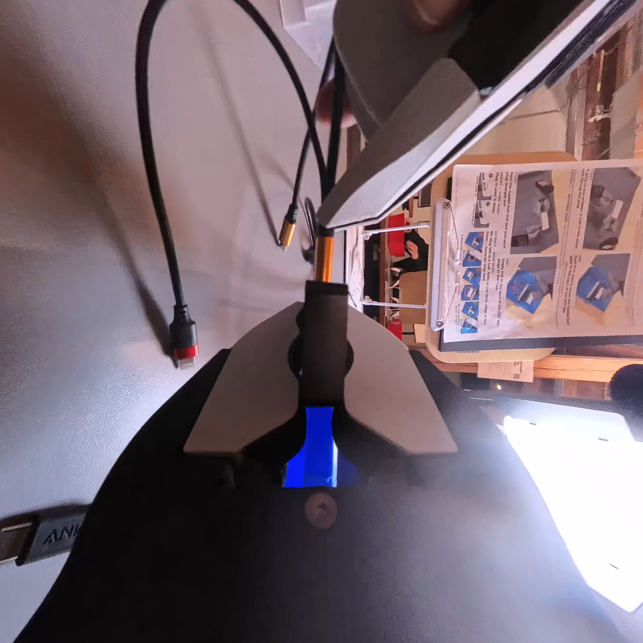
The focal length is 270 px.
Give me the direct distance from the hub located at (325, 334) to the printed sheet located at (539, 257). (in cm) A rough figure will do. -> They're about 53cm apart.
Roughly how far is the red-and-black plug located at (184, 344) from the point at (172, 426) in the actual scene in cm? A rough figure will do. -> 7cm
Which is the far one, the red-and-black plug located at (184, 344) or the point at (83, 272)? -> The red-and-black plug located at (184, 344) is deeper.
Which is the more distant of the hub located at (325, 334) and the printed sheet located at (539, 257)? -> The printed sheet, I'd say.
From where the camera is, is the point at (482, 315) the more distant one compared to the point at (22, 593)? True or false? -> True
Depth to the point at (172, 426), please. (in cm) A rough figure will do. -> 7cm.
what depth is the point at (620, 134) at
(in cm) A rough figure will do. -> About 244cm.
Give me the range from the camera to the point at (426, 364). (in cm) A rough figure will do. -> 9cm from the camera.
